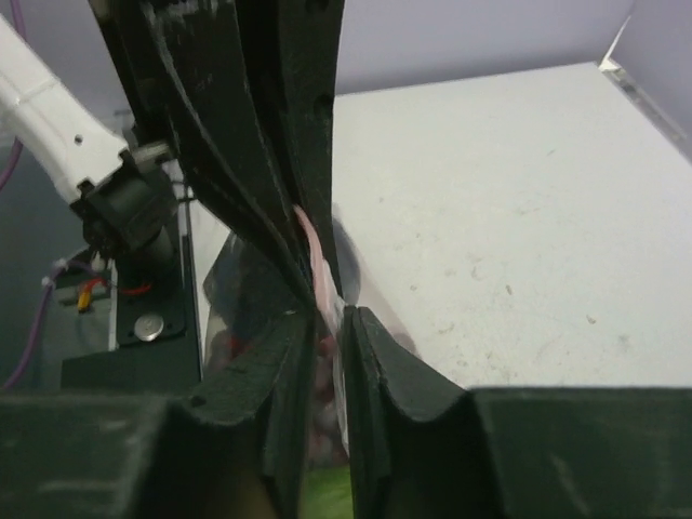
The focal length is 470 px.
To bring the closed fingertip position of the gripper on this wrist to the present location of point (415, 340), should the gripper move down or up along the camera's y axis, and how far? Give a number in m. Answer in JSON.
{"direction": "down", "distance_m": 0.067}

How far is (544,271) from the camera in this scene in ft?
1.83

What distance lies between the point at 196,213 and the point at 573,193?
0.50m

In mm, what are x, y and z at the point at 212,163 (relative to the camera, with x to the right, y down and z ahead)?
(-43, -31, 151)

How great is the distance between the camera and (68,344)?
0.48m

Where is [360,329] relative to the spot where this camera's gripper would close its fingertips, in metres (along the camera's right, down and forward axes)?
(0.009, -0.001, -0.034)

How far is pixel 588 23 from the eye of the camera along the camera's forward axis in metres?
0.78

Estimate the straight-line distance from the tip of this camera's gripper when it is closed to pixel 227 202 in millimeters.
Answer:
57

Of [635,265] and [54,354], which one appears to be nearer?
[54,354]

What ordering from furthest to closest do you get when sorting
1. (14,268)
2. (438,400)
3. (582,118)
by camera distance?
(582,118) → (14,268) → (438,400)

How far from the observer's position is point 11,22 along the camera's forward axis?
0.56m

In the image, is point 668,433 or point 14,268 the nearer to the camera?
point 668,433

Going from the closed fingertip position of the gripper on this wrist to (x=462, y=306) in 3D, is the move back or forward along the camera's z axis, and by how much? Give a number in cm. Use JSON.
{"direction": "forward", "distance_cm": 37.6}

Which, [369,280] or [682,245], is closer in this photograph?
[369,280]

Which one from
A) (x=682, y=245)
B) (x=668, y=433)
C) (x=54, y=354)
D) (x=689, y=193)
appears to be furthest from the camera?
(x=689, y=193)

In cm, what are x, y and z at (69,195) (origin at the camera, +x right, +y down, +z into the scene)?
(-24.3, -5.7, 40.5)

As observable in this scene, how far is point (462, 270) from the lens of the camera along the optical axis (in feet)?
1.81

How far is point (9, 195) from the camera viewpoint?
1.959ft

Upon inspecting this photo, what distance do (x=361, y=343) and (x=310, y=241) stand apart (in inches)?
2.66

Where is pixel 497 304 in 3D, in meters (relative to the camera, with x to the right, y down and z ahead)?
(0.170, 0.050, 0.528)

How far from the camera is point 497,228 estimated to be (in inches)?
23.37

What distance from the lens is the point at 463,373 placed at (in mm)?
480

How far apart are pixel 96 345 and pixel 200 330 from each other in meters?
0.11

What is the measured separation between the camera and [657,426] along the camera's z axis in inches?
1.29

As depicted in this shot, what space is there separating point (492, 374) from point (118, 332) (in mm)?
388

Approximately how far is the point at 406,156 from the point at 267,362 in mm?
603

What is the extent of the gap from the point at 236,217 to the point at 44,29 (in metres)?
0.60
